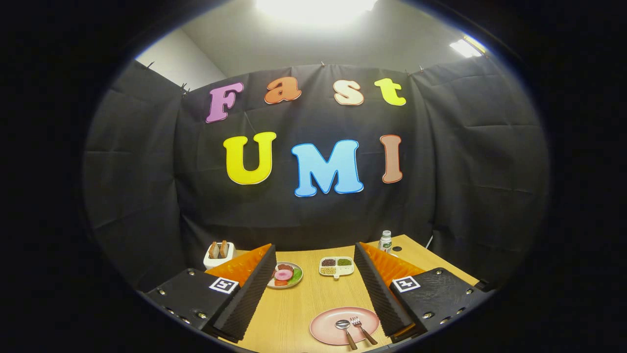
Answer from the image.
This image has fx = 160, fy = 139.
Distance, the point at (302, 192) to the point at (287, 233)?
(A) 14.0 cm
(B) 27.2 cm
B
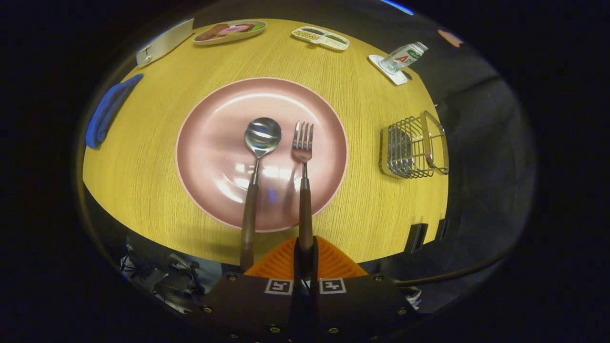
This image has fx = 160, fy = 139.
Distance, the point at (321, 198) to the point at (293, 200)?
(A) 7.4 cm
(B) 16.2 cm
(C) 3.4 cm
C
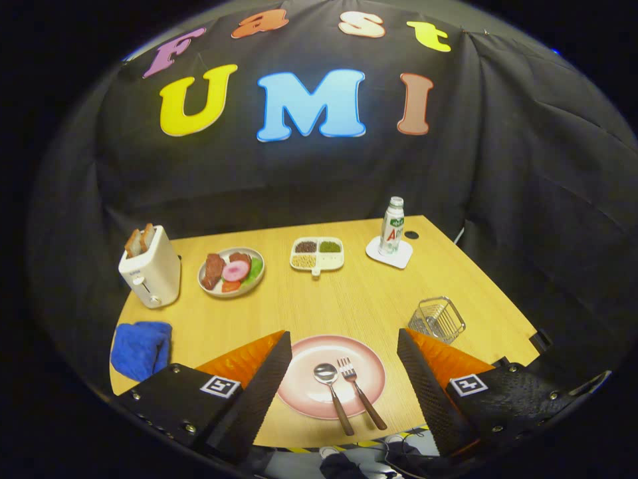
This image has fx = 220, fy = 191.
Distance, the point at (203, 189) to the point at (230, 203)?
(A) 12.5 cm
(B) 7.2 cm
A
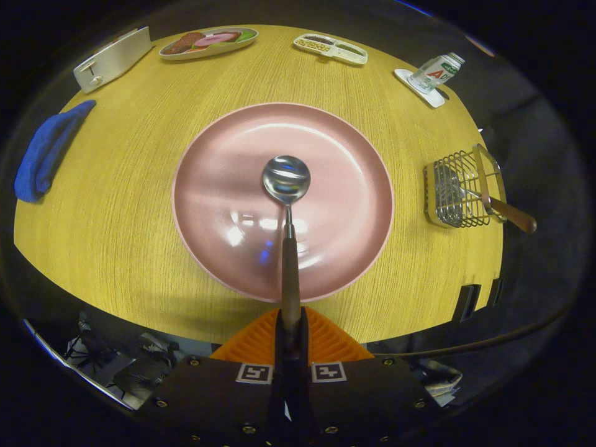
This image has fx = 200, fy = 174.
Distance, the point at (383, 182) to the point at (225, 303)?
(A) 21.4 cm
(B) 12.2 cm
A
